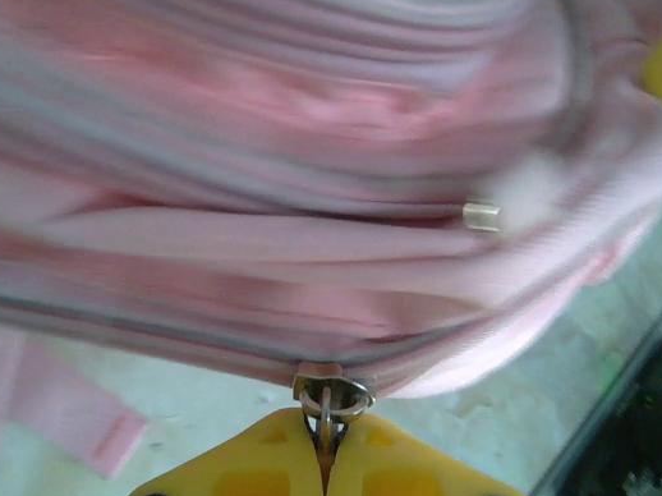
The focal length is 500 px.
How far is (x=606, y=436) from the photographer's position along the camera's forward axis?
351 mm

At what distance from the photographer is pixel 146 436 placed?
0.205 metres

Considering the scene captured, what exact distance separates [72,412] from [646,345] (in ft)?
1.415

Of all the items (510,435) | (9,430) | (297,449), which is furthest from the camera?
(510,435)

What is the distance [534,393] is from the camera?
333mm

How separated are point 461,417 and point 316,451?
243 millimetres

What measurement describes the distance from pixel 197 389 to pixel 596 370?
11.91 inches

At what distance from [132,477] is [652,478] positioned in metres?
0.352

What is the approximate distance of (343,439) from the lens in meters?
0.080

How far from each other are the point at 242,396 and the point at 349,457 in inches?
6.59

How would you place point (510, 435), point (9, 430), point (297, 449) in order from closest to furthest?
point (297, 449) < point (9, 430) < point (510, 435)

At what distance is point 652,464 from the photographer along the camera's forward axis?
35.1 centimetres

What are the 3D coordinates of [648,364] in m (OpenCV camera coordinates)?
(0.260, 0.096, 0.408)

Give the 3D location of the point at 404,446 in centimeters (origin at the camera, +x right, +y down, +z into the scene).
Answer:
(1.1, 3.1, 7.7)

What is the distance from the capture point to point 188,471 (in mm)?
70

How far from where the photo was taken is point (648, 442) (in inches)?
13.86

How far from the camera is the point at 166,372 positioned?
216mm

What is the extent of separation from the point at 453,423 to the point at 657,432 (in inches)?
6.72

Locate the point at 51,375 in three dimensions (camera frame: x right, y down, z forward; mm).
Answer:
(-110, 50, 194)

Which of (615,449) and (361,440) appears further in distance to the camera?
(615,449)

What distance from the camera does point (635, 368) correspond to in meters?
0.401

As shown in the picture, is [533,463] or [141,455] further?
[533,463]

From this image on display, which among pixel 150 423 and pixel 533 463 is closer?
pixel 150 423
